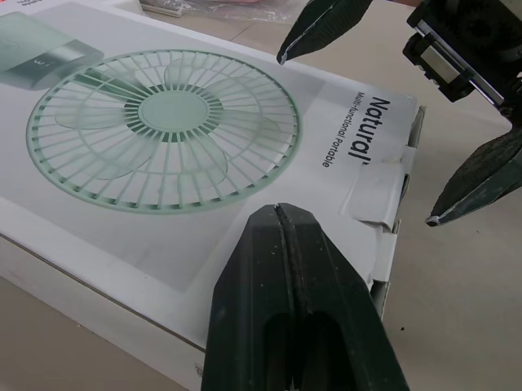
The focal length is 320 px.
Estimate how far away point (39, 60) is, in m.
0.151
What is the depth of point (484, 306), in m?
0.167
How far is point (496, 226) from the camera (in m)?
0.206
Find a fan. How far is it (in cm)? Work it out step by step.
Position in the image: (160, 132)
Endpoints: (27, 131), (299, 131)
Span in pixels = 299 − 27 = 272 px
Physical span ≈ 10.8 cm
Depth = focal length × physical span / span in pixels = 320 × 10.8 / 272 = 12.7 cm
